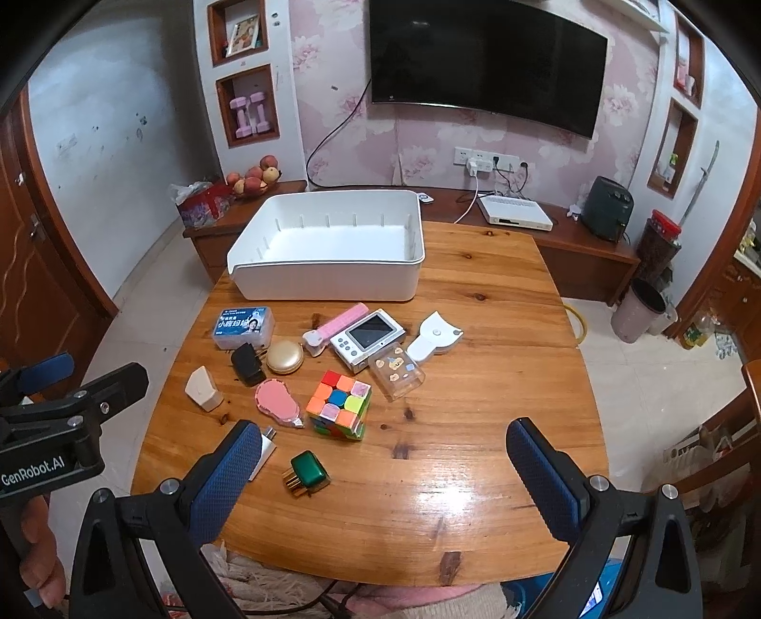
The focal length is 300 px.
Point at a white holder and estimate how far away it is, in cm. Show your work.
Pixel: (437, 338)
Opposite edges: (419, 331), (445, 352)
Size in the image = √((445 - 419)² + (352 - 331)²) = 33 px
Actual size ≈ 4.6 cm
Distance from the camera = focal length × actual size / size in the image = 300 × 4.6 / 33 = 41.8 cm
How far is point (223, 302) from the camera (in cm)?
47.7
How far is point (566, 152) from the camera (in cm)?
107.3
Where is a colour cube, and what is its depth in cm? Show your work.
Pixel: (336, 407)
Opposite edges: (311, 398), (365, 412)
Size in the image = √((365 - 311)² + (412 - 398)²) = 56 px
Actual size ≈ 6.0 cm
Distance from the camera = focal length × actual size / size in the image = 300 × 6.0 / 56 = 32.1 cm
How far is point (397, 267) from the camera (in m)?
0.401
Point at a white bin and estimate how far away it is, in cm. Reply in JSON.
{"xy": [318, 245], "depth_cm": 56.7}
